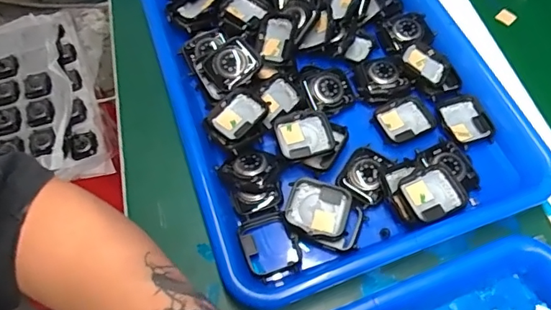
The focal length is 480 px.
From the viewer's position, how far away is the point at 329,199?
348 mm

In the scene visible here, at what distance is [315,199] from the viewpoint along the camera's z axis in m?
0.348

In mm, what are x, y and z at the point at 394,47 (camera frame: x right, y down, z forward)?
(104, -94, 412)

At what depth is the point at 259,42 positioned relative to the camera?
419 mm

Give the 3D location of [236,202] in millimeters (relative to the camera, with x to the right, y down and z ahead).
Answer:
(-27, 34, 352)

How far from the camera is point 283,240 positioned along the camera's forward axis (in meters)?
0.354

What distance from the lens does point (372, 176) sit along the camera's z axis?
0.352m

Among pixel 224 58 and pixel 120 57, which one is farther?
pixel 120 57

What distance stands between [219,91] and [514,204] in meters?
0.238

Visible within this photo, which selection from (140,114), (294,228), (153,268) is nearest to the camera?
(153,268)

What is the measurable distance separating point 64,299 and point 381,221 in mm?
211

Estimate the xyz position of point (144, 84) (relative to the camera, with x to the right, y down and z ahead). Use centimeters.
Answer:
(-12.4, -6.7, 46.1)

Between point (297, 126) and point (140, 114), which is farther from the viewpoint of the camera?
point (140, 114)

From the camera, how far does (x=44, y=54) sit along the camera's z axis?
0.801 m

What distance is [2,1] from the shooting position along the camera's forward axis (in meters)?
1.380

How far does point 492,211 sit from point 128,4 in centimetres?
39.5

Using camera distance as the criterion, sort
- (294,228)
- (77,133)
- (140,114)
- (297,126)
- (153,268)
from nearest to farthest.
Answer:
1. (153,268)
2. (294,228)
3. (297,126)
4. (140,114)
5. (77,133)

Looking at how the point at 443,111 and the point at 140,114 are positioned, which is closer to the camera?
the point at 443,111

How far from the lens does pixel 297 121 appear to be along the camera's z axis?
14.73 inches

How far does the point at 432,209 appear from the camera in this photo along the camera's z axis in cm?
33.5

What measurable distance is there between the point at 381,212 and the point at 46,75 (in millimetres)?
644

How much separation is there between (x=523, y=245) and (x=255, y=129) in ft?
0.674

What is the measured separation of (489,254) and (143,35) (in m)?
0.372
